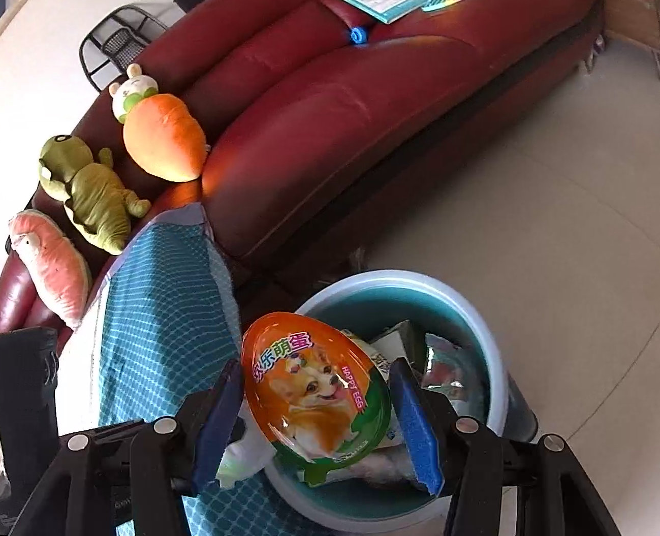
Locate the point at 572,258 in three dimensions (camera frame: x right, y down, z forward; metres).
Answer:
(0.557, -0.031, 0.559)

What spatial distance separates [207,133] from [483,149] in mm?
880

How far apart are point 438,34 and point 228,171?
0.610 meters

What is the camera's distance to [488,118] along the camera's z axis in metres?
0.649

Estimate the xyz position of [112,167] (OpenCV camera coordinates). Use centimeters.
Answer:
(-74.8, -36.5, 85.5)

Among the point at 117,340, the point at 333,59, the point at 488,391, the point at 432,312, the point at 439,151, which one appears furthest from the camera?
the point at 333,59

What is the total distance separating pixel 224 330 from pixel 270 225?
0.244 metres

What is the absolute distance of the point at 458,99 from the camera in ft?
1.883

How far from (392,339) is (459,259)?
49.0 cm

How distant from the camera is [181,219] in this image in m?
0.602

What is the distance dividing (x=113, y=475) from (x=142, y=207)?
97.9 cm

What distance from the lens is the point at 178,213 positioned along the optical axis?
0.615 meters

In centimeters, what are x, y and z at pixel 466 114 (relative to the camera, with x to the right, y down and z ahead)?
(32.0, -36.1, 61.8)

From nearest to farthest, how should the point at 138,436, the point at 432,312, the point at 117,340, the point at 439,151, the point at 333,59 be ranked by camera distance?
1. the point at 138,436
2. the point at 432,312
3. the point at 117,340
4. the point at 439,151
5. the point at 333,59

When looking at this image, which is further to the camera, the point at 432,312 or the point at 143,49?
the point at 143,49

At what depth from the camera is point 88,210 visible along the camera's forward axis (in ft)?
2.424

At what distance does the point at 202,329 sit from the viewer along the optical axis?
0.364 meters

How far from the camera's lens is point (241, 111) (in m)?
0.903

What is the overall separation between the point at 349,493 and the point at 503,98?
871 millimetres

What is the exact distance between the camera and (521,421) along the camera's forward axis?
0.406 meters

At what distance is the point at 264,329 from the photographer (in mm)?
119

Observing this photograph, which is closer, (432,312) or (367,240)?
(432,312)

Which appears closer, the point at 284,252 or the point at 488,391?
the point at 488,391
